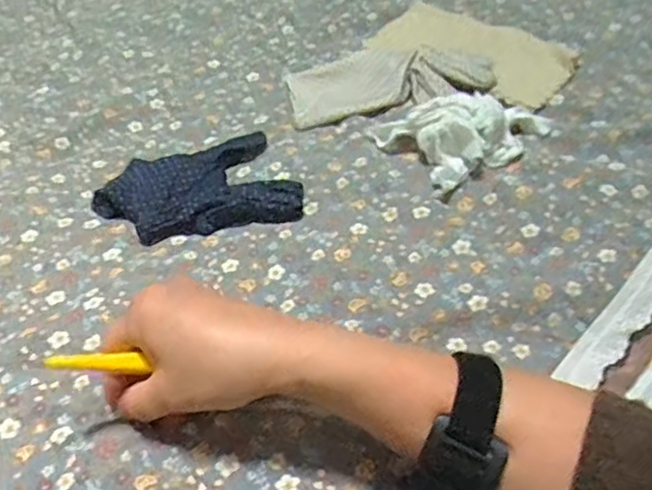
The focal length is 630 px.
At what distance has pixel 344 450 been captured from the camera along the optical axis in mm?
360

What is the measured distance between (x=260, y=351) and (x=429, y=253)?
179 mm

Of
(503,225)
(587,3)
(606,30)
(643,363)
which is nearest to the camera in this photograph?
(643,363)

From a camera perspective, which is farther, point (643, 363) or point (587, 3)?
point (587, 3)

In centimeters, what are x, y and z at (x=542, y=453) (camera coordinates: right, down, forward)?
(9.6, 9.3, 28.0)

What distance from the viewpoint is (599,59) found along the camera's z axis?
0.552 m

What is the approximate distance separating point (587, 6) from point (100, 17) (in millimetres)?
531

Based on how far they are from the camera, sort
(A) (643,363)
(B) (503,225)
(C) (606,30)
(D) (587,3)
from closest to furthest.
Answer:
(A) (643,363), (B) (503,225), (C) (606,30), (D) (587,3)

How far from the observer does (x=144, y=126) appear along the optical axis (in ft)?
1.978

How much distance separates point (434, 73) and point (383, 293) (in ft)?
0.766

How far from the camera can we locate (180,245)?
478mm

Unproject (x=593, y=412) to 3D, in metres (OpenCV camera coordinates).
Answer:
(0.120, 0.075, 0.283)

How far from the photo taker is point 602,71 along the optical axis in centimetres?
53.6

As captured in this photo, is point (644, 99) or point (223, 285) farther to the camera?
point (644, 99)

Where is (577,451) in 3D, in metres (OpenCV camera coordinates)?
(0.110, 0.090, 0.275)

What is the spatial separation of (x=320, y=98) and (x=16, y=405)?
1.172ft

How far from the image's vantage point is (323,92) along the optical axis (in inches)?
22.98

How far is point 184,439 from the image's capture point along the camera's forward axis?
0.366 m

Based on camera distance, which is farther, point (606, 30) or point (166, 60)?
point (166, 60)

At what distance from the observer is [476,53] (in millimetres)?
558

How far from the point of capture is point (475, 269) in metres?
0.446

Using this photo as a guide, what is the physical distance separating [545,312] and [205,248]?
0.247 m

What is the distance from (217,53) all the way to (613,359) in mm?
477
